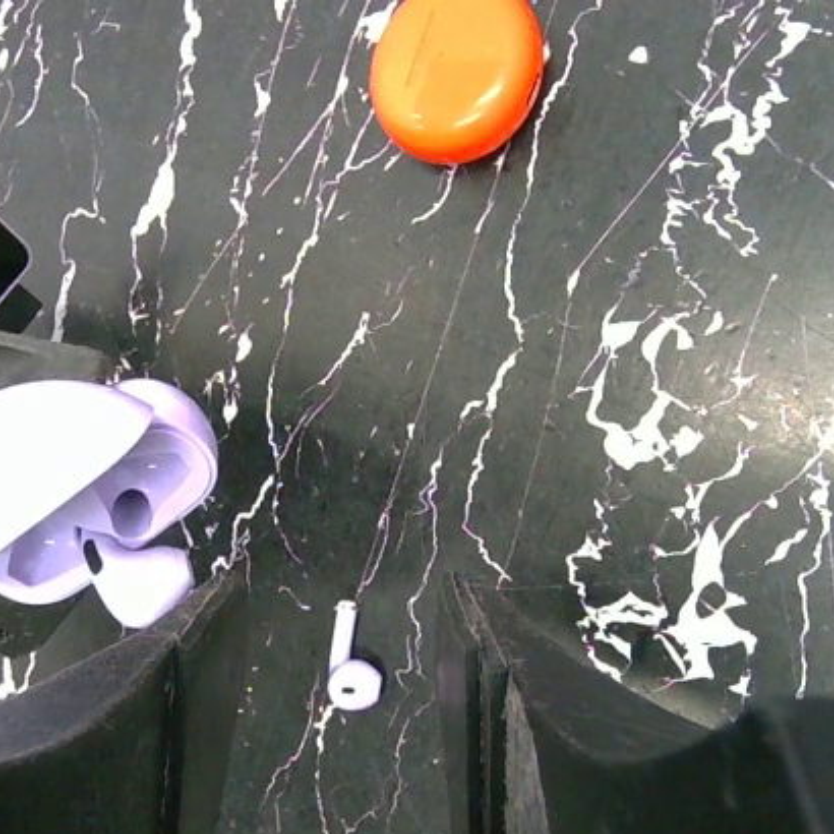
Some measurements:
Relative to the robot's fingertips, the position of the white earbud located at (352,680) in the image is lower.
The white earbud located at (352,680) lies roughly 4.0 inches from the fingertips.
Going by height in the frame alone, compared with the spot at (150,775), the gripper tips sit higher.
